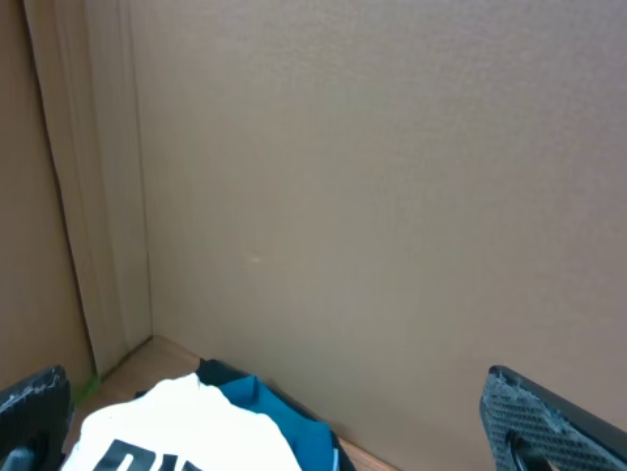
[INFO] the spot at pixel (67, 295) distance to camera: 20.6 in.
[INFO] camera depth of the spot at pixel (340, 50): 13.7 in.
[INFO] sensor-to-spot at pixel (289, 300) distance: 19.9 in.
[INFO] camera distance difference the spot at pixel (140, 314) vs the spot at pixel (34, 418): 22.6 in.
